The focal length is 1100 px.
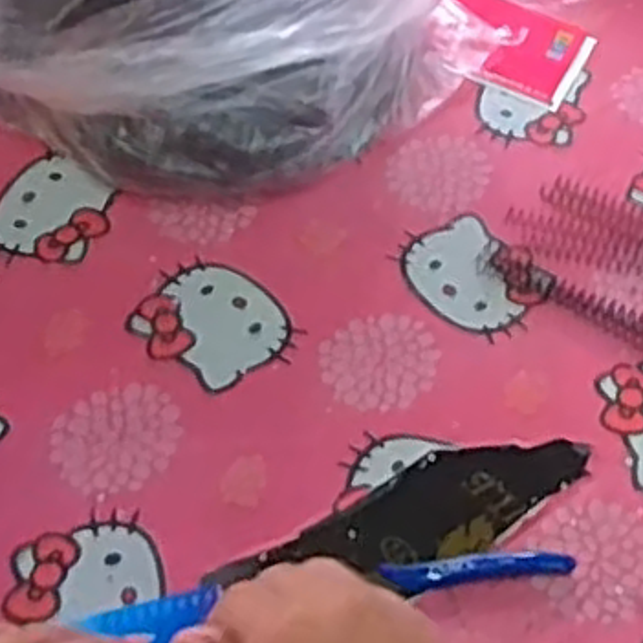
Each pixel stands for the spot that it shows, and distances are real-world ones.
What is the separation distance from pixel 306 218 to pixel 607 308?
0.191 m

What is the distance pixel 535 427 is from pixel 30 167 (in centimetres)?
35.3

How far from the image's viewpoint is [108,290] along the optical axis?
657mm

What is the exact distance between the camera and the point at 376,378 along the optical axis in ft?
2.042

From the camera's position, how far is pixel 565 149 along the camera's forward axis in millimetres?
708

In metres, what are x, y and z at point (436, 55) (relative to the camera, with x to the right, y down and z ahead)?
(0.079, -0.183, 0.741)

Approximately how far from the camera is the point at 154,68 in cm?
62.2

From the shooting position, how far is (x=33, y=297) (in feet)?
2.158

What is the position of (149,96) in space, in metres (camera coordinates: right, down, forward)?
(-0.097, -0.128, 0.627)

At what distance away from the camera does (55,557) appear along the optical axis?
0.577 meters

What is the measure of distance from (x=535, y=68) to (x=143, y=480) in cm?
37.9

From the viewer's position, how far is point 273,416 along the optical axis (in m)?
0.611

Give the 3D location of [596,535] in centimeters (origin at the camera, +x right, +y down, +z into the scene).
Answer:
(14.2, 11.0, 57.0)

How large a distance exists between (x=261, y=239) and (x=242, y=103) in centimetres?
8.7

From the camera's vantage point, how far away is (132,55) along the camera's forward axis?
2.047 feet

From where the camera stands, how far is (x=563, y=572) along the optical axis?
1.835ft
